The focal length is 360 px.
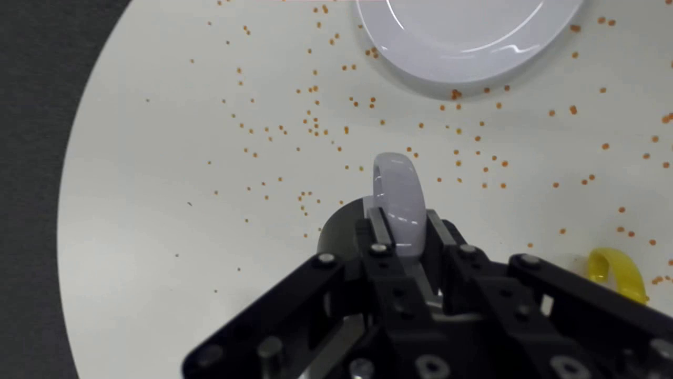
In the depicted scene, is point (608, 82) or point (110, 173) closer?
point (608, 82)

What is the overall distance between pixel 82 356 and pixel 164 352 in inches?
7.70

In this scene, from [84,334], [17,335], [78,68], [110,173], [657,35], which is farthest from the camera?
[17,335]

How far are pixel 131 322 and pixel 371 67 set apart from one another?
0.51 metres

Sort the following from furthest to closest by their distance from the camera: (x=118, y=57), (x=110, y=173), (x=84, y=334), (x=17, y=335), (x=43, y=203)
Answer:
(x=17, y=335) → (x=43, y=203) → (x=84, y=334) → (x=110, y=173) → (x=118, y=57)

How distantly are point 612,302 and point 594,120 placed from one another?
259 mm

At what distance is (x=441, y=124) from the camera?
0.34 meters

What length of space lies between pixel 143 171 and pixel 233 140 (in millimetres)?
153

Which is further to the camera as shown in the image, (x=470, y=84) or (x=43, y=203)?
(x=43, y=203)

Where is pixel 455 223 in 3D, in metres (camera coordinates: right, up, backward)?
(0.122, -0.034, -0.353)

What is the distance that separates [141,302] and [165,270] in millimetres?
80

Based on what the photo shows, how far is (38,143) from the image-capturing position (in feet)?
5.46

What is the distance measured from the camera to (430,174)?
35.2 centimetres

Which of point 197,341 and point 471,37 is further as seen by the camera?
point 197,341

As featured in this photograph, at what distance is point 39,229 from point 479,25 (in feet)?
7.19

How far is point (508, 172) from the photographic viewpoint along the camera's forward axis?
32.8 cm

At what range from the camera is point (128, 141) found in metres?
0.48

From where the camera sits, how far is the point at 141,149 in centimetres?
47.5

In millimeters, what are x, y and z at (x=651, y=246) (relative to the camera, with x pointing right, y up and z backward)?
(268, -48, -301)

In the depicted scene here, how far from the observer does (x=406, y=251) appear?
151mm

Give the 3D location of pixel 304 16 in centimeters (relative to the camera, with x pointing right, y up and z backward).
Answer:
(-2.7, 17.4, -36.4)

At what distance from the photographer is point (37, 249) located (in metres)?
1.83

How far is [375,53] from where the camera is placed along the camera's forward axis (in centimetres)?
34.8
